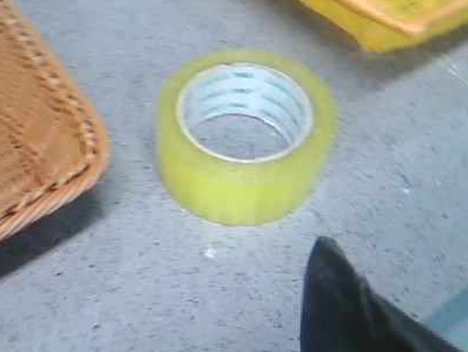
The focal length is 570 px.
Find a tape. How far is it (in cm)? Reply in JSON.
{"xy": [267, 86], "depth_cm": 37.7}
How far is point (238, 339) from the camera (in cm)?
31.3
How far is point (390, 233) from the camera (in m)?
0.348
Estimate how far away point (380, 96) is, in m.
0.414
